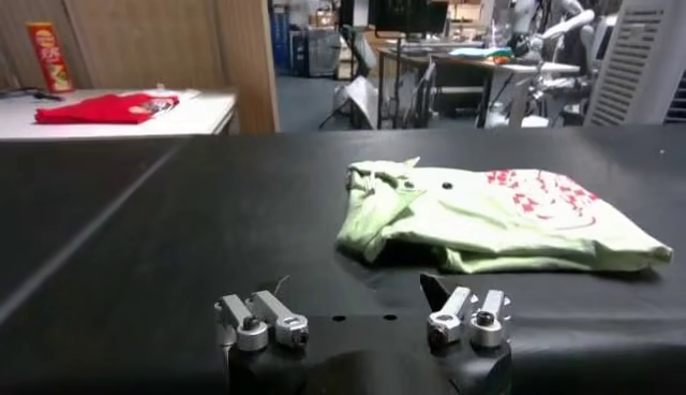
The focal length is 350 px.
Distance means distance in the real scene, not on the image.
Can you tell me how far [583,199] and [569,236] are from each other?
0.081 meters

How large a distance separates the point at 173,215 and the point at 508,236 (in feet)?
1.309

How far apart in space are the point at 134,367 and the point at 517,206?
1.292ft

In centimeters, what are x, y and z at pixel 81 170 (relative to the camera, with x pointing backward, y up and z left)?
(-58.3, 4.7, 43.8)

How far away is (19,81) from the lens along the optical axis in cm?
149.2

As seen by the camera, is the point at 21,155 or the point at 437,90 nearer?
the point at 21,155

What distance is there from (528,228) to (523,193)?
65mm

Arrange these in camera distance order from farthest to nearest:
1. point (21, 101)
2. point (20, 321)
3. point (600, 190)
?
point (21, 101) → point (600, 190) → point (20, 321)

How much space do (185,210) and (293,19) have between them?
7.612 m

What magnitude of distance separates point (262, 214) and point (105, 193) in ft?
0.802

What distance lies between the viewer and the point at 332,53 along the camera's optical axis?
20.189 ft

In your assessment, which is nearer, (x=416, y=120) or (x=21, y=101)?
(x=21, y=101)

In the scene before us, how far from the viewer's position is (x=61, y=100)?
3.421ft

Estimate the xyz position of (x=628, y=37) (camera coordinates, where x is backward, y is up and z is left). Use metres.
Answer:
(-1.337, 0.617, -1.092)

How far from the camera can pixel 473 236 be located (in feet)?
1.168

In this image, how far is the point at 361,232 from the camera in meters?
0.370

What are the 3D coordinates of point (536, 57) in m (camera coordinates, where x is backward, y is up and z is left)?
(-2.541, 1.024, -1.402)

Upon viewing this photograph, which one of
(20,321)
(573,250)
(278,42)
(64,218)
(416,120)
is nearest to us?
(20,321)

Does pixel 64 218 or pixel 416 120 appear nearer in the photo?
pixel 64 218

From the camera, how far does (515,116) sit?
73.69 inches

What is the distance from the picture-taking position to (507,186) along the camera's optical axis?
43.3 cm

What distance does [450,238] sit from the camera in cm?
35.0

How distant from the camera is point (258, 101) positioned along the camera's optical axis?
4.007 feet
